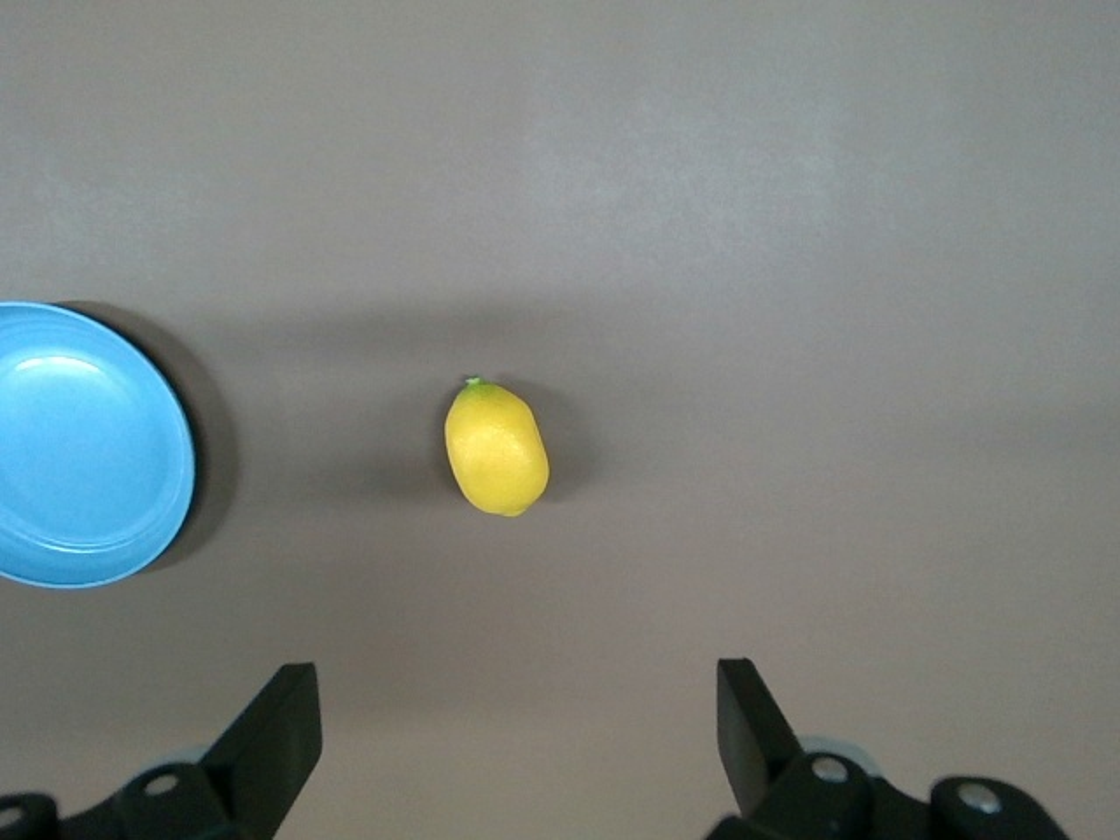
- How wide should I open the fingers to get around the lemon?
- Around 0.060 m, I'd say.
- How long is the lemon, measured along its longest visible side?
- Around 0.094 m, longest side.
- I'd like the distance from the camera to the blue plate.
- The camera is 0.462 m from the blue plate.
